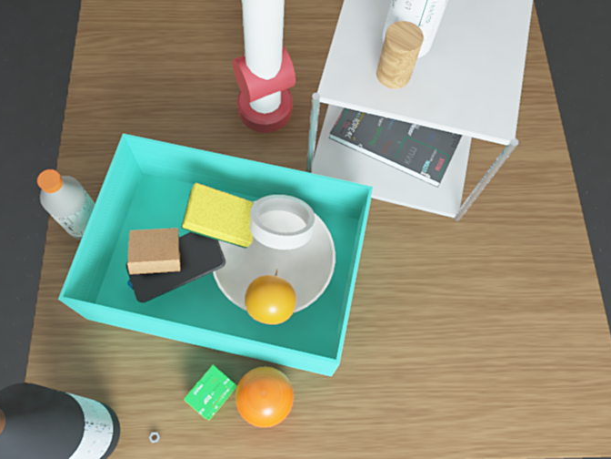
Q1. How far is the phone at pixel [192, 267] from the bottle at pixel [42, 425]? Tell me briefly.
A1. I'd say 304 mm.

Q2. Tell me how far into the scene the cylinder at pixel [399, 54] sits, measured from the camera. Tell me briefly.
A2. 669 mm, roughly.

Q3. For this image, is the camera closer to the box at pixel [210, 392] or not, when compared with the bottle at pixel [42, 425]? Write 1 for yes and 0 for no.
A3. 0

Q4. I'm trying to tell which is farther from the camera, the phone at pixel [192, 267] or the point at [225, 188]. Tell me briefly.
A4. It would be the point at [225, 188].

